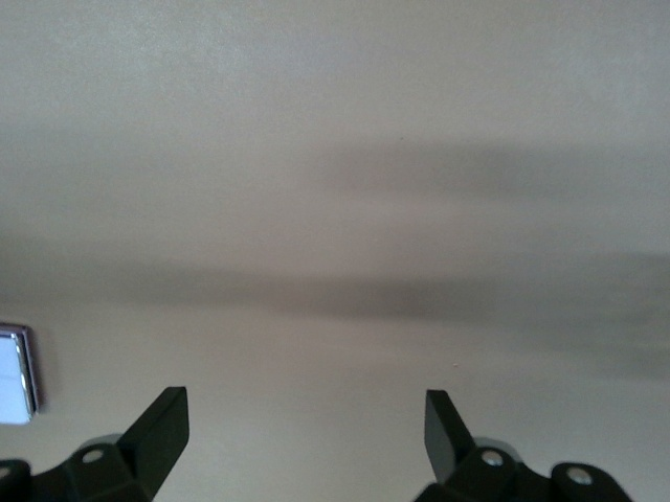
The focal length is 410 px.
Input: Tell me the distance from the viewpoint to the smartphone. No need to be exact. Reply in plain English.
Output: It's about 0.32 m away.
